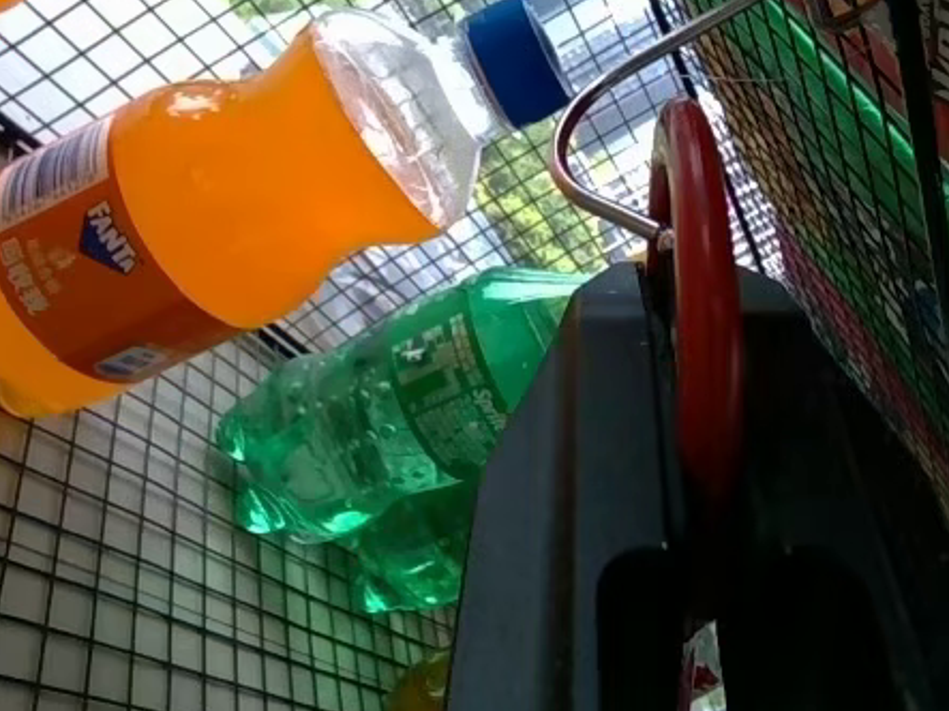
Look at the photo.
The true width of the cap seen at (515, 54) is 16 mm.
Looking through the camera, the red label seen at (78, 273) is about 182 mm away.
From the lens, the cap seen at (515, 54) is about 189 mm away.
The real-world length of the cap seen at (515, 54) comes to approximately 28 mm.
